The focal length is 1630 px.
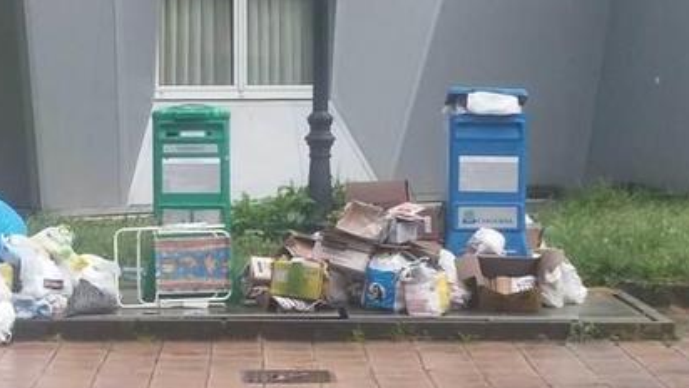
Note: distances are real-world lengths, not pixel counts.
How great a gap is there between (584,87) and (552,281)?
7658 millimetres

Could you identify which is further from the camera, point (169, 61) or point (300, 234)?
point (169, 61)

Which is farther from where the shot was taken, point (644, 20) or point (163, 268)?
point (644, 20)

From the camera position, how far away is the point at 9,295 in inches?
427

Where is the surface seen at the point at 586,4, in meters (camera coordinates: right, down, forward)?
(2.73, -2.16, 18.81)

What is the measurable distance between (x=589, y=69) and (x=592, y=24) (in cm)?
52

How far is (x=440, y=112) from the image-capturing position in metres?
17.9

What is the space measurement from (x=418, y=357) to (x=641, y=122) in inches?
358

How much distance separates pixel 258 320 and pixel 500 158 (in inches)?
94.6

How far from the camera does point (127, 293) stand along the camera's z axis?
11994mm

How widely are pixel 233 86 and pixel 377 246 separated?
5.99m

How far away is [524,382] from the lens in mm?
9749

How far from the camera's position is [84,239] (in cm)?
1317

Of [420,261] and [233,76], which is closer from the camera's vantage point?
[420,261]

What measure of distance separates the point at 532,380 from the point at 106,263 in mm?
3222

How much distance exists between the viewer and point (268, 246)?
12.7 m

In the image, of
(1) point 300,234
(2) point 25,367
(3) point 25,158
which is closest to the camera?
(2) point 25,367

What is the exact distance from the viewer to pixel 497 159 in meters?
12.2

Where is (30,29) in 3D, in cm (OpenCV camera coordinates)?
(-293, -154, 1512)

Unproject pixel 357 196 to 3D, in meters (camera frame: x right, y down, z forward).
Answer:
(0.09, 0.02, 11.94)

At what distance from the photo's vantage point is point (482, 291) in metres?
11.4

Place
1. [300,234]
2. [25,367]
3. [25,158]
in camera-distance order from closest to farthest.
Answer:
[25,367] → [300,234] → [25,158]

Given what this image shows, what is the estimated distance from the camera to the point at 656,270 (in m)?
12.8
